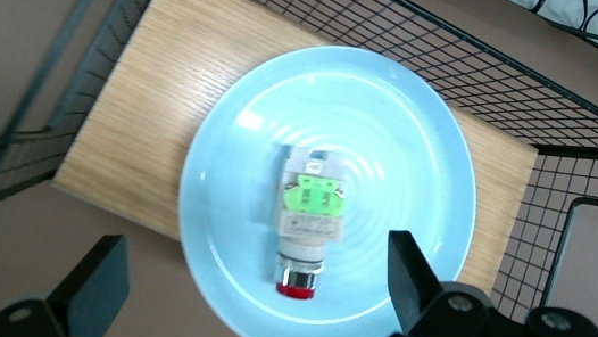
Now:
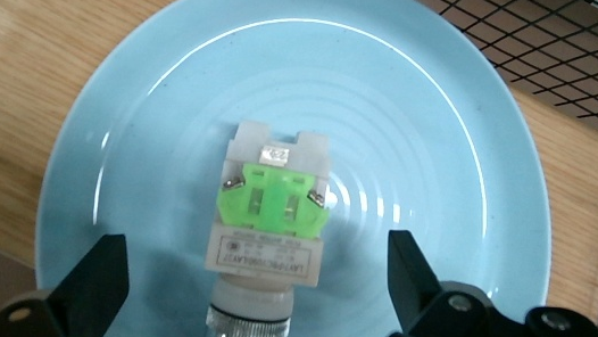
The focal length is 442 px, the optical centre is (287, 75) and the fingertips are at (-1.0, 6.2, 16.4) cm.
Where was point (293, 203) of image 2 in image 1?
[326, 197]
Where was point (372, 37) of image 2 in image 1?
[370, 83]
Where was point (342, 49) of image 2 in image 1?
[351, 92]
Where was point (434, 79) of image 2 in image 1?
[410, 110]
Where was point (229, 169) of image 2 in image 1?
[287, 177]
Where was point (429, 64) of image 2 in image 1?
[406, 101]
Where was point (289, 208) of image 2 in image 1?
[324, 200]
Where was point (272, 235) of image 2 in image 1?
[315, 215]
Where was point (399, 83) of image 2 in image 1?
[387, 113]
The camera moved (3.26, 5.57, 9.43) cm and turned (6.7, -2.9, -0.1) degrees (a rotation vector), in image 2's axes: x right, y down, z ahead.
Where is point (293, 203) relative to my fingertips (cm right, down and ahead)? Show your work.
Same point in image 1: (326, 197)
Lens distortion: small
With the camera's turn undone = (326, 197) rotated by (-6.7, 2.9, 0.1) degrees = (350, 256)
Parallax in x = 350 - 293 = 57 px
Pixels from centre = 350 - 287 = 63 px
Depth = (focal length · move right - pixels from centre · move ahead) / parallax = (442 · 3.26 - 63 · 9.43) / 57 = (1440.92 - 594.09) / 57 = 846.83 / 57 = 14.9 cm
Right of the camera = (x - centre x) · depth / focal length = (293 - 287) · 14.9 / 442 = 0.2 cm
Down from the camera = (y - centre y) · depth / focal length = (203 - 75) · 14.9 / 442 = 4.3 cm
Offset = (right, down, depth) - fingertips = (0.2, 4.3, 14.9) - (-1.0, 6.2, 16.4) = (1.2, -1.9, -1.5) cm
Is that point where the fingertips would close? no
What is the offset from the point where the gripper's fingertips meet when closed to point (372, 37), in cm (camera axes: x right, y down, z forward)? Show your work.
Same point in image 1: (370, 83)
Lens distortion: small
With the camera's turn undone = (370, 83) rotated by (-6.7, 2.9, 0.1) degrees = (394, 136)
Parallax in y = 136 - 37 = 99 px
Pixels from centre = 136 - 75 = 61 px
Depth = (focal length · move down - pixels from centre · move ahead) / parallax = (442 · 5.57 - 61 · 9.43) / 99 = (2461.94 - 575.23) / 99 = 1886.71 / 99 = 19.1 cm
Right of the camera = (x - centre x) · depth / focal length = (372 - 287) · 19.1 / 442 = 3.7 cm
Down from the camera = (y - centre y) · depth / focal length = (37 - 75) · 19.1 / 442 = -1.6 cm
Offset = (right, down, depth) - fingertips = (3.7, -1.6, 19.1) - (-1.0, 6.2, 16.4) = (4.7, -7.8, 2.7) cm
Is that point where the fingertips would close? no
